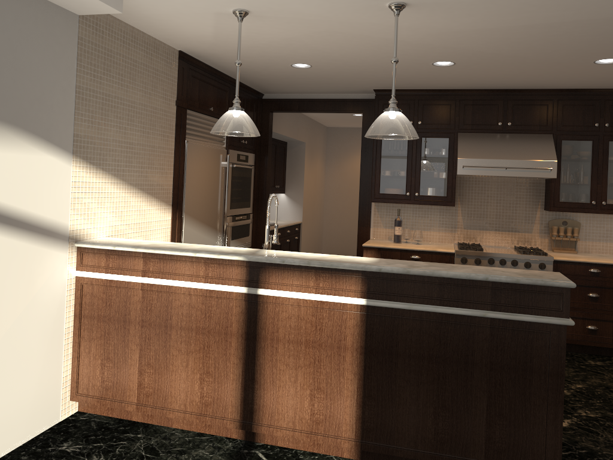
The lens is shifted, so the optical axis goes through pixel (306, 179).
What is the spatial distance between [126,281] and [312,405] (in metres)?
1.33

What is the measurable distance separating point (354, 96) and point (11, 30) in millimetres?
4080

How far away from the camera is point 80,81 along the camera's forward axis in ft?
10.8

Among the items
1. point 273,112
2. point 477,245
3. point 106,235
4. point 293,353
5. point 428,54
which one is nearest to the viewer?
point 293,353

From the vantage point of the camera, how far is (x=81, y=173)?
10.9 ft

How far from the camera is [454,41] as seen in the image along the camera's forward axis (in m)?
3.83

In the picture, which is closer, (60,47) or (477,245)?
(60,47)

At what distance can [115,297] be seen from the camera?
3.25 meters

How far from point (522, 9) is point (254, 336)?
246 cm

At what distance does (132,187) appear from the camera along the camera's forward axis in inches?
153

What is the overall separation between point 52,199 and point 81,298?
2.18 feet

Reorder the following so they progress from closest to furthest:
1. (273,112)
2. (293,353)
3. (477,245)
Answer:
1. (293,353)
2. (477,245)
3. (273,112)

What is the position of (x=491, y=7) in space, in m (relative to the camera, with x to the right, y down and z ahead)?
(1.08, -1.01, 3.09)

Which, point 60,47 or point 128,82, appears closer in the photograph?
point 60,47

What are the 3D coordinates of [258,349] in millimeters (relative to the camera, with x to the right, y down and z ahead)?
(-271, 964, 3008)

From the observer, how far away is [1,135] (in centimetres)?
272

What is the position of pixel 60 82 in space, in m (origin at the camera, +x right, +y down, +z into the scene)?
(-1.45, -0.57, 3.11)

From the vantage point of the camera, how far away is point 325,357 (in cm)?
291

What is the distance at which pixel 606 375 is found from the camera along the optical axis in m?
4.49

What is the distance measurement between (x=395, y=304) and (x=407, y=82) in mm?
3128

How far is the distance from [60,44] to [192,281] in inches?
62.8

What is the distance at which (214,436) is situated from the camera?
3128 mm
